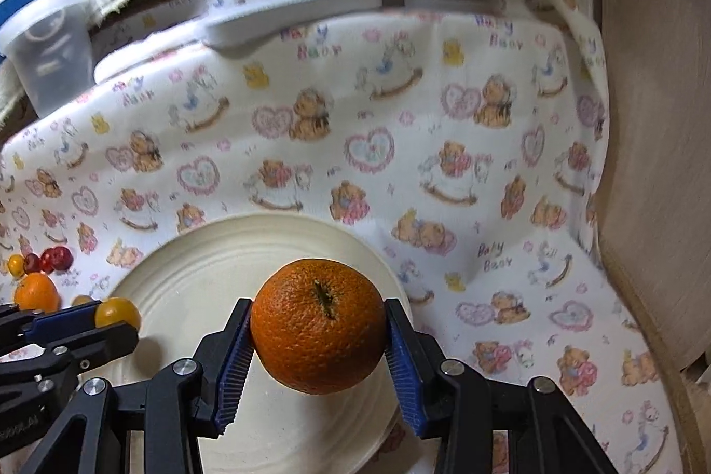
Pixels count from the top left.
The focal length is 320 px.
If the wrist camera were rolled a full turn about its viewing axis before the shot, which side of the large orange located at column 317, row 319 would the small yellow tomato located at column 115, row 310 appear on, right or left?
left
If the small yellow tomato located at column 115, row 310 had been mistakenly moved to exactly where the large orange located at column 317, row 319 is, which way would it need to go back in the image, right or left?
left
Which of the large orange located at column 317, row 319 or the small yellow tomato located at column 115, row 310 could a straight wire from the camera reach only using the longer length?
the small yellow tomato
